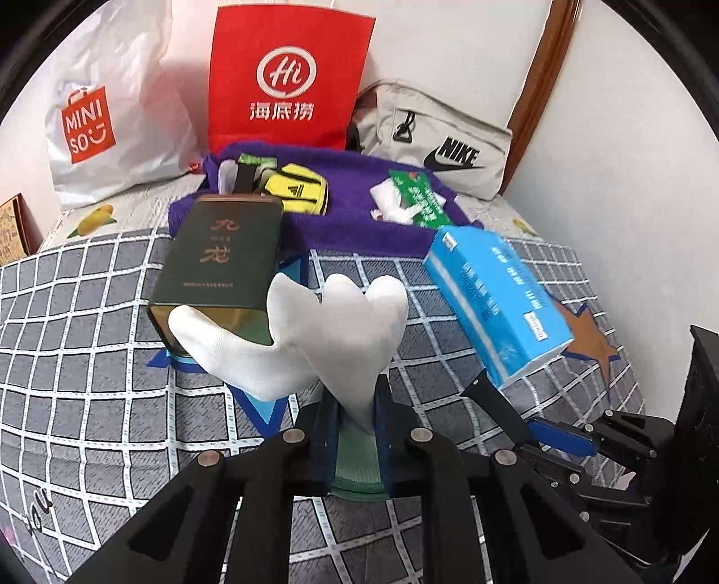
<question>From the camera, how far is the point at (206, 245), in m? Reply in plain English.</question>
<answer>The distance from the camera to the point at (206, 245) is 0.159 m.</answer>
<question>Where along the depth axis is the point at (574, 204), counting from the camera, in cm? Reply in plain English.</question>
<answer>The point at (574, 204) has a depth from the camera of 48.1 cm.</answer>
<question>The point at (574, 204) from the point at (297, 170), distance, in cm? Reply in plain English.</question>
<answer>The distance from the point at (574, 204) to the point at (297, 170) is 64.5 cm.</answer>
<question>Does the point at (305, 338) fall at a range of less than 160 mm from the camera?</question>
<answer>Yes.</answer>
